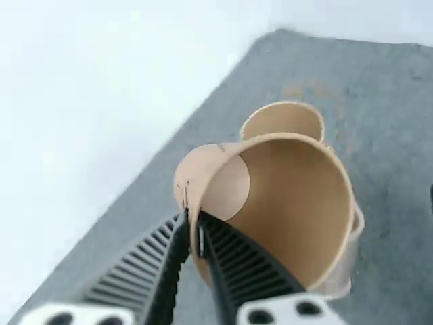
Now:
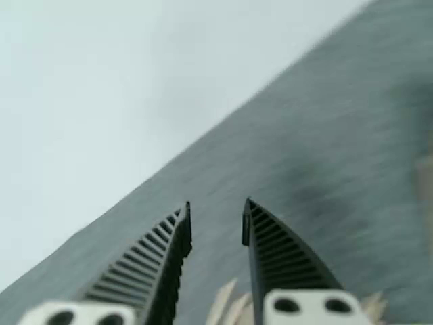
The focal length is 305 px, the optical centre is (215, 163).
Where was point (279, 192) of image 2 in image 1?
hidden
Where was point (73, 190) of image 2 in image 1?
out of view
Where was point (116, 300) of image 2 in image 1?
on the gripper
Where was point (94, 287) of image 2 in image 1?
on the gripper
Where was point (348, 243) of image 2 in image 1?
hidden
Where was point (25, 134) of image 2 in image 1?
out of view
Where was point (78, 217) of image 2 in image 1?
out of view
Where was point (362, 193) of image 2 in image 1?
hidden
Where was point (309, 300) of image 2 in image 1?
on the gripper
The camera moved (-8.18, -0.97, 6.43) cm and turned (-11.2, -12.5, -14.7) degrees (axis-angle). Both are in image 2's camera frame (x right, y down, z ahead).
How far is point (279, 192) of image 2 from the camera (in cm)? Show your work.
In image 1: hidden, so can't triangulate
Depth ≈ 39.8 cm
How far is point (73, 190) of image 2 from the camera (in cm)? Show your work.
In image 1: out of view, so can't triangulate
Depth ≈ 41.7 cm
